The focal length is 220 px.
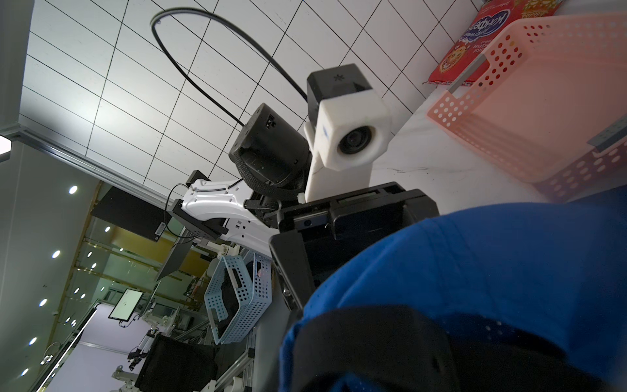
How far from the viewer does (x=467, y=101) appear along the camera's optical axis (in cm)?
48.4

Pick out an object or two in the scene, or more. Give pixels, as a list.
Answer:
- cap [492,264]

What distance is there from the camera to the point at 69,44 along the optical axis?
55.7cm

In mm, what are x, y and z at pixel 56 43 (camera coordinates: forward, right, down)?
(553, -627, -360)

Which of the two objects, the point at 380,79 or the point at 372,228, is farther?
the point at 380,79

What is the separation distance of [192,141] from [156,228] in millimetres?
399

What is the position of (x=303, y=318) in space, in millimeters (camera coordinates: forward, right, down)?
(81, 0, 42)

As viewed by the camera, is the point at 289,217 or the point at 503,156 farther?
the point at 503,156

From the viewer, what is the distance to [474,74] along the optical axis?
18.48 inches

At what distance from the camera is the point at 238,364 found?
0.82m

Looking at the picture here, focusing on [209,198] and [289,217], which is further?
[209,198]

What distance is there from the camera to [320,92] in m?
0.12

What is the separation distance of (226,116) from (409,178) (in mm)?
554

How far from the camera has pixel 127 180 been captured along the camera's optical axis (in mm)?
731

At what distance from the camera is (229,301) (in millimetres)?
919

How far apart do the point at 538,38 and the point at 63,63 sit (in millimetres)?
1073

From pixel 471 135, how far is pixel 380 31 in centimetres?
37.2

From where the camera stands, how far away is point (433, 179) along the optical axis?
51.0 cm
